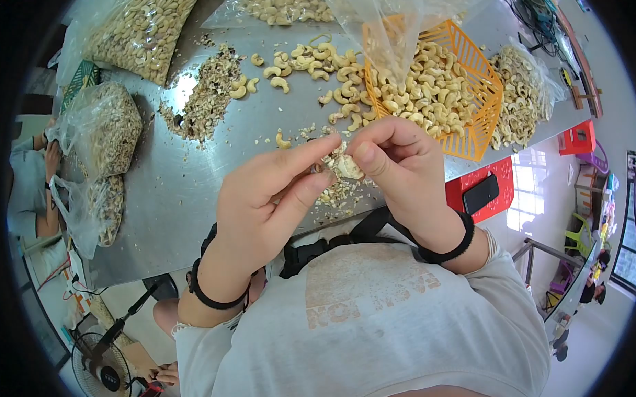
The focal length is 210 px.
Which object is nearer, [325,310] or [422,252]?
[325,310]

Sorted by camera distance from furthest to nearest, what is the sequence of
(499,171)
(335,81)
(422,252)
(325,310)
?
(499,171) > (335,81) > (422,252) > (325,310)

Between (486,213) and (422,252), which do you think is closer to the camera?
(422,252)

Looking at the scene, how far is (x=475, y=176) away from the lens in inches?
20.53

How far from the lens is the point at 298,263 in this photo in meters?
0.280

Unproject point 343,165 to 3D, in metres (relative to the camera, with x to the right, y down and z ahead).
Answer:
(0.017, -0.022, 0.136)

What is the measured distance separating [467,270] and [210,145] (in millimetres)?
401

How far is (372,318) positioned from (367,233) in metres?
0.170

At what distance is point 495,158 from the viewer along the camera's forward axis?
29.0 centimetres

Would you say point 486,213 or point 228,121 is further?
point 486,213

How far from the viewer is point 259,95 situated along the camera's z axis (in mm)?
280

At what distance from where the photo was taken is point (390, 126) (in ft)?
0.424

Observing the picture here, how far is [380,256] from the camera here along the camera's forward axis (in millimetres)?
218

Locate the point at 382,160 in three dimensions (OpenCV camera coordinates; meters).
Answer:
(0.041, -0.024, 0.130)

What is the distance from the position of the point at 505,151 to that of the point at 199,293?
0.547 m

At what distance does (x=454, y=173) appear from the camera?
29.9 centimetres

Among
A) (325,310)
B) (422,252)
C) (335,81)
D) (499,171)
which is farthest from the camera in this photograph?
(499,171)

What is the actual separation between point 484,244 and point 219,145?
395 millimetres

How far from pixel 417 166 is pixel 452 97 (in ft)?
0.755

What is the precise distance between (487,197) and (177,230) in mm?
817

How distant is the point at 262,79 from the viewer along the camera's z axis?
27.5 centimetres

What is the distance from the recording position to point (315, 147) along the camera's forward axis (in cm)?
12.9

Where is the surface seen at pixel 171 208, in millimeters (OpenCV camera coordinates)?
(-255, 18, 303)
